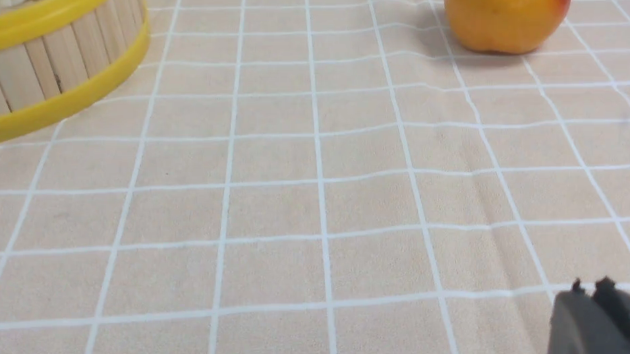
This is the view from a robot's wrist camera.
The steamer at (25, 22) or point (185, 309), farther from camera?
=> steamer at (25, 22)
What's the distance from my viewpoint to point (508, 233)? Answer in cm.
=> 29.0
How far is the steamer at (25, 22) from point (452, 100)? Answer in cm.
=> 24.0
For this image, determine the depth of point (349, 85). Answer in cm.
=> 38.8
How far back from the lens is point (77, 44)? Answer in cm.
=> 35.6
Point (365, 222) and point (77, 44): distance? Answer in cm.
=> 19.4
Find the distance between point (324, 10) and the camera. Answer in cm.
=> 46.7
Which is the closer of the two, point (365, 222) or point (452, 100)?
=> point (365, 222)
